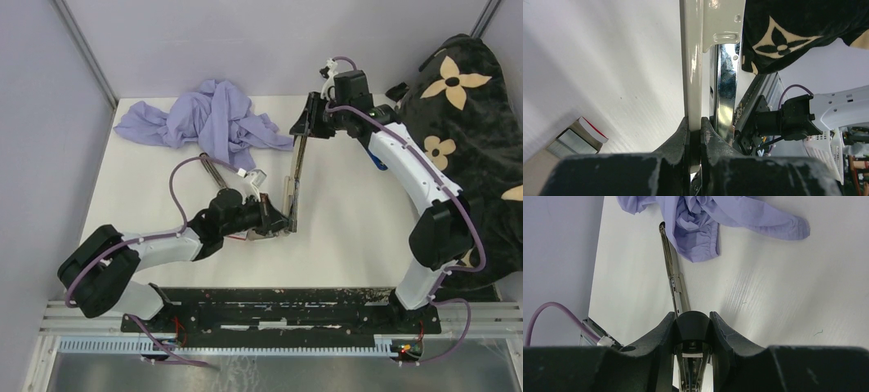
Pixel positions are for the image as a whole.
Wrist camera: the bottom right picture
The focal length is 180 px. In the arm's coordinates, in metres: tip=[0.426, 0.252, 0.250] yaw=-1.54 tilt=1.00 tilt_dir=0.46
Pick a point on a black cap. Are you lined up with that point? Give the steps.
Black cap: pixel (692, 324)
Going straight down, the gripper lands at: (759, 301)
Error right in the picture ≈ 0.012 m (as if seen from straight overhead; perspective puts the point's pixel left of the landing spot)
Error up in the picture ≈ -0.005 m
Picture right, in the arm's axes = (cos(yaw), sin(yaw)) = (cos(-1.54), sin(-1.54)) = (0.031, -1.000)
Picture up, in the arm's axes = (-sin(yaw), cos(yaw)) = (1.000, 0.031)
Move = error right × picture right + error up × picture up = 0.012 × (0.031, -1.000) + (-0.005) × (1.000, 0.031) = (-0.005, -0.012) m
New position = tip + move = (0.426, 0.252) + (-0.005, -0.012) = (0.421, 0.240) m
Length of the move = √((-0.005)² + (-0.012)²) = 0.013 m
Lined up (within 0.02 m)? 0.013 < 0.02, so yes
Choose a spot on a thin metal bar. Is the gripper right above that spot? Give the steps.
Thin metal bar: pixel (672, 273)
Going straight down, the gripper lands at: (759, 301)
Error right in the picture ≈ -0.205 m
Error up in the picture ≈ 0.063 m
Picture right, in the arm's axes = (cos(yaw), sin(yaw)) = (cos(-1.54), sin(-1.54)) = (0.031, -1.000)
Picture up, in the arm's axes = (-sin(yaw), cos(yaw)) = (1.000, 0.031)
Move = error right × picture right + error up × picture up = -0.205 × (0.031, -1.000) + 0.063 × (1.000, 0.031) = (0.057, 0.207) m
New position = tip + move = (0.426, 0.252) + (0.057, 0.207) = (0.483, 0.459) m
Length of the move = √(0.057² + 0.207²) = 0.215 m
Lined up (within 0.02 m)? 0.215 ≥ 0.02, so no
